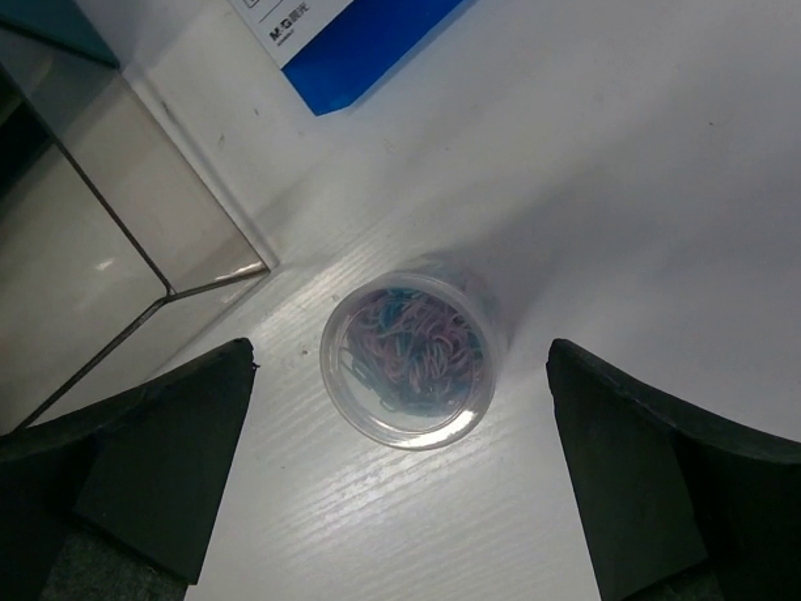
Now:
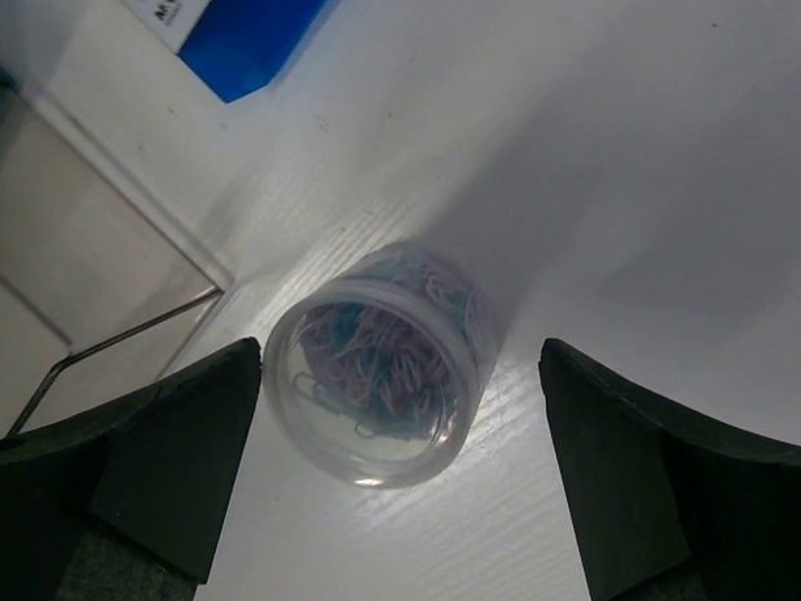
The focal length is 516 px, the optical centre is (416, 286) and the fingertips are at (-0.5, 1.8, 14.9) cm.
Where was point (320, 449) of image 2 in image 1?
[351, 414]
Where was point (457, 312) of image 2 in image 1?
[488, 313]
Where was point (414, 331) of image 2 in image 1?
[450, 324]
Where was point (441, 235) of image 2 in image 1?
[473, 252]
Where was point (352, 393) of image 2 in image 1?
[389, 369]
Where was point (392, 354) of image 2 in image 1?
[424, 342]
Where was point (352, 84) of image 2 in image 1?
[420, 119]
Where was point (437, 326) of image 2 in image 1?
[478, 318]
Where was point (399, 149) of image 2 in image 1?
[450, 178]
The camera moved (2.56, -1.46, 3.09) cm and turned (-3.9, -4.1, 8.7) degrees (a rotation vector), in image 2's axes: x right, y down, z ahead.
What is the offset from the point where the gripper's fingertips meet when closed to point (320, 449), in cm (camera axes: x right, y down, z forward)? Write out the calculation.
Match in image 1: (351, 414)
Lens distortion: small
With the camera's turn undone = (351, 414) rotated by (3.9, 4.1, -8.7) degrees = (406, 382)
Shift in x = 406 - 320 = 86 px
Pixels from centre = 406 - 416 = -10 px
Depth = (focal length * move right - pixels from centre * move ahead) / shift = (516 * 2.56 - (-10) * 3.09) / 86 = (1320.96 - (-30.9)) / 86 = 1351.86 / 86 = 15.7 cm
Right of the camera = (x - centre x) * depth / focal length = (320 - 416) * 15.7 / 516 = -2.9 cm
Down from the camera = (y - centre y) * depth / focal length = (449 - 286) * 15.7 / 516 = 5.0 cm
From the fingertips = (right, down, depth) - fingertips = (-2.9, 5.0, 15.7) - (-0.5, 1.8, 14.9) = (-2.4, 3.2, 0.8) cm
Would closing now pinch that exact spot? no
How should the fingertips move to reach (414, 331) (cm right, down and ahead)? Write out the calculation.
Match in image 1: (450, 324)
Lens distortion: small
With the camera's turn undone = (450, 324) rotated by (3.9, 4.1, -8.7) degrees = (490, 281)
Shift in x = 490 - 414 = 76 px
Pixels from centre = 490 - 416 = 74 px
Depth = (focal length * move right - pixels from centre * move ahead) / shift = (516 * 2.56 - 74 * 3.09) / 76 = (1320.96 - 228.66) / 76 = 1092.3 / 76 = 14.4 cm
Right of the camera = (x - centre x) * depth / focal length = (414 - 416) * 14.4 / 516 = -0.1 cm
Down from the camera = (y - centre y) * depth / focal length = (331 - 286) * 14.4 / 516 = 1.3 cm
From the fingertips = (right, down, depth) - fingertips = (-0.1, 1.3, 14.4) - (-0.5, 1.8, 14.9) = (0.4, -0.5, -0.5) cm
Would closing now pinch that exact spot? yes
